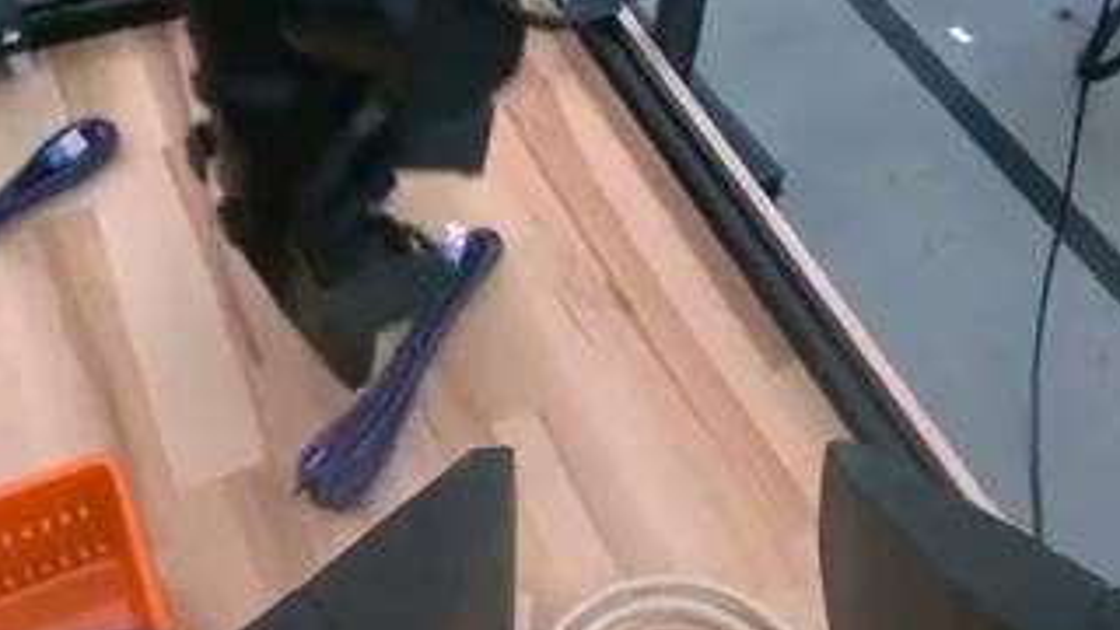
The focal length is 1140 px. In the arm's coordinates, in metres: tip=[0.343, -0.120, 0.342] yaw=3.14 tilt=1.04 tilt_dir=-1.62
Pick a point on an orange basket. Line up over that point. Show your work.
Orange basket: at (1, 575)
Going straight down, the gripper lands: below the picture
Offset right in the picture: about -0.206 m
Offset up in the picture: about 0.136 m
Picture right, in the arm's axes = (cos(yaw), sin(yaw)) = (cos(3.14), sin(3.14)) = (-1.000, 0.002)
Picture up, in the arm's axes = (-sin(yaw), cos(yaw)) = (-0.002, -1.000)
Move = offset right * picture right + offset up * picture up = -0.206 * (-1.000, 0.002) + 0.136 * (-0.002, -1.000) = (0.206, -0.136) m
Target = tip + move = (0.343, -0.120) + (0.206, -0.136) = (0.549, -0.256) m
Distance to move = sqrt(0.206^2 + (-0.136)^2) = 0.247 m
Lined up before moving (within 0.02 m)? 0.247 >= 0.02, so no
